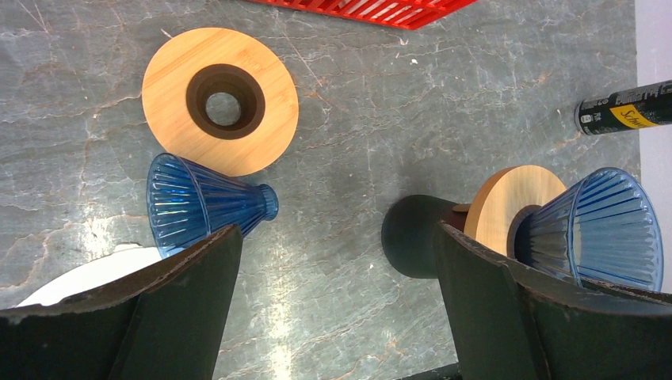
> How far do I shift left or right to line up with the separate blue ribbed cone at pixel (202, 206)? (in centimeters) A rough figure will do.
left: 8 cm
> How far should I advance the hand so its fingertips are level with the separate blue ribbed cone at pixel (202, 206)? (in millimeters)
45 mm
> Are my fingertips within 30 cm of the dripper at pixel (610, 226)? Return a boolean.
true
